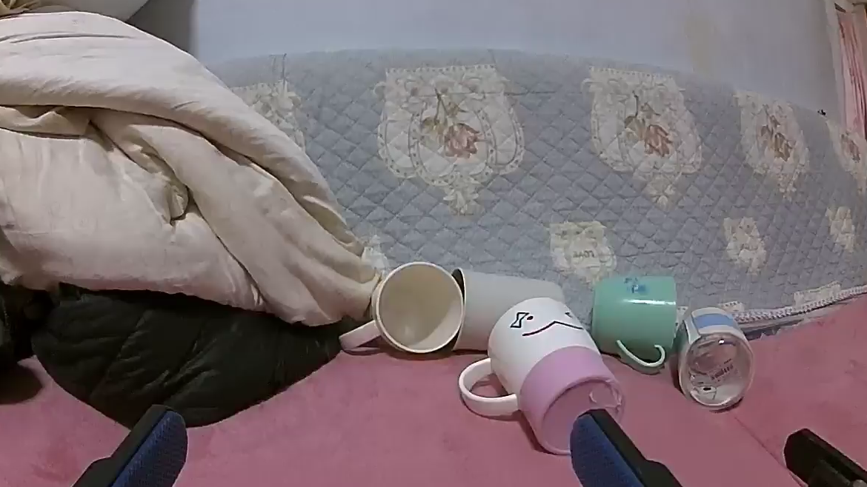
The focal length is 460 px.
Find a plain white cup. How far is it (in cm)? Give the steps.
Pixel: (416, 306)
Edges: (400, 350), (405, 264)
Size in the image = sqrt((405 - 400)^2 + (350 - 264)^2) = 86 px
True size ≈ 7.7 cm
Depth = focal length * true size / size in the image = 460 * 7.7 / 86 = 41.2 cm
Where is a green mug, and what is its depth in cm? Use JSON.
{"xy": [634, 309], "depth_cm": 39.5}
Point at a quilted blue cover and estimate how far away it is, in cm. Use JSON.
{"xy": [572, 172], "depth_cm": 54.8}
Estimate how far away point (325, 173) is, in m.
0.580
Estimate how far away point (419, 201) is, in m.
0.567
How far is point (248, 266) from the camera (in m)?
0.343
